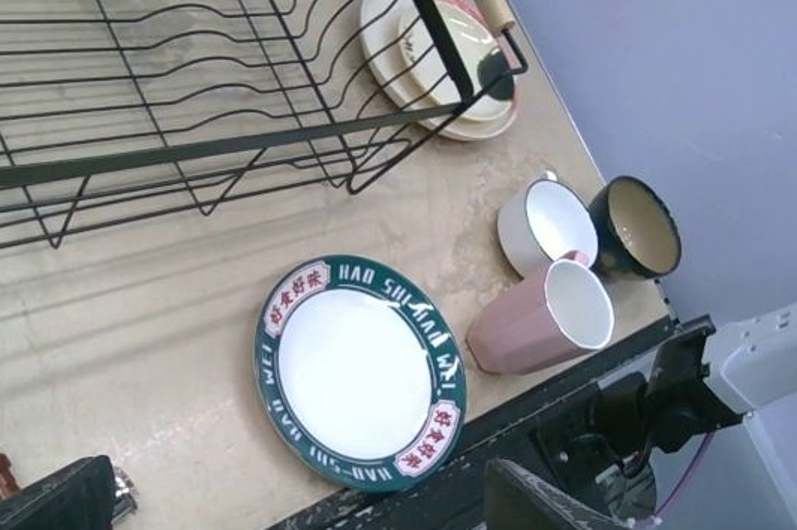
Q: Which way should the camera pan to push the pink mug further from the centre of the view, left or right?
A: left
Q: To keep clear of the pink mug, which way should the gripper head, right or left, from the camera's view?
A: left
Q: Which border of the image, left or right, is nearer to the rack at pixel (0, 122)?
A: left
